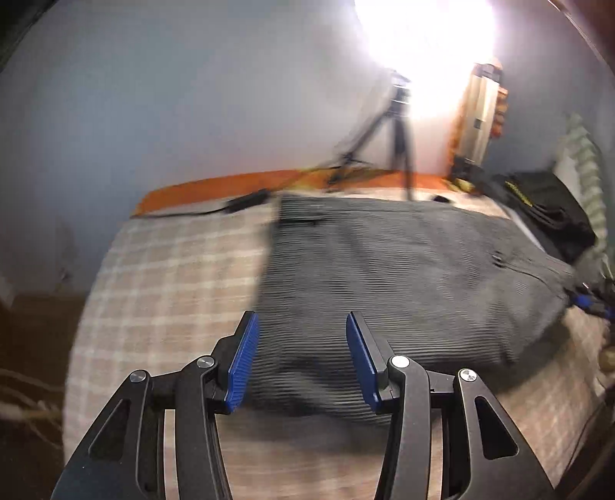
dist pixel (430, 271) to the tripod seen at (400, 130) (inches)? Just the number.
9
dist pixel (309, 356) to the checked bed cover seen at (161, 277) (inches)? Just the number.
8
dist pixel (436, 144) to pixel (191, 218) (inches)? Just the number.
19
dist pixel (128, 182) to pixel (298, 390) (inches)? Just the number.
19
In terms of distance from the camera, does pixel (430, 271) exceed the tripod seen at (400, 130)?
No.
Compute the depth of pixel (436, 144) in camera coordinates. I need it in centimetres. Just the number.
41
